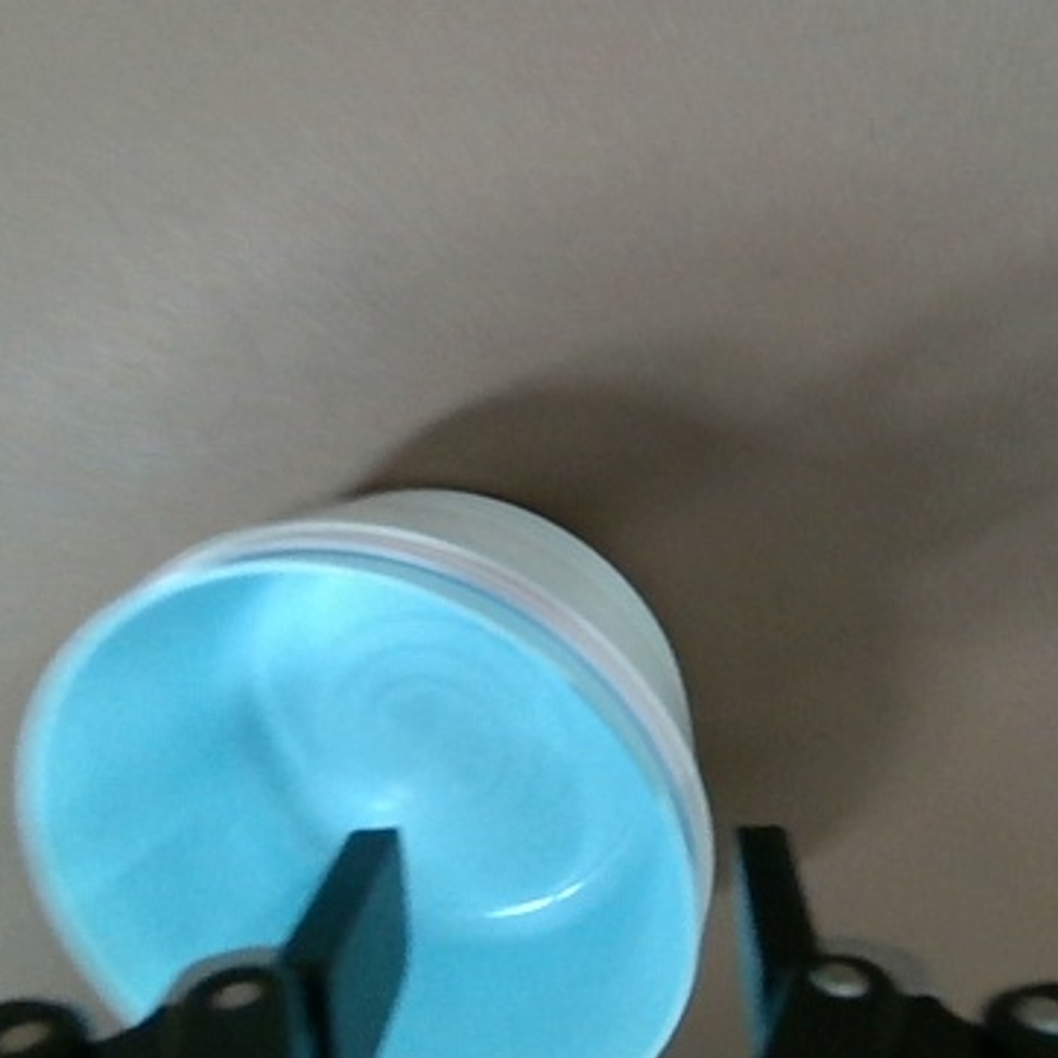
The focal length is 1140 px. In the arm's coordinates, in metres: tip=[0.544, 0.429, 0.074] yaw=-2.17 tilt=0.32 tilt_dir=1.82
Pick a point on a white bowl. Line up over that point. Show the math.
White bowl: pixel (562, 580)
Spot straight below the gripper: (646, 681)
Offset right in the picture ≈ -0.013 m
Offset up in the picture ≈ 0.025 m
Picture right, in the arm's axes = (cos(yaw), sin(yaw)) = (cos(-2.17), sin(-2.17)) = (-0.564, -0.826)
Picture up, in the arm's axes = (-sin(yaw), cos(yaw)) = (0.826, -0.564)
Move = offset right * picture right + offset up * picture up = -0.013 * (-0.564, -0.826) + 0.025 * (0.826, -0.564) = (0.028, -0.003) m
New position = tip + move = (0.544, 0.429) + (0.028, -0.003) = (0.572, 0.426) m
Length of the move = sqrt(0.028^2 + (-0.003)^2) = 0.028 m
Lined up before the move (within 0.02 m)? 0.028 >= 0.02, so no
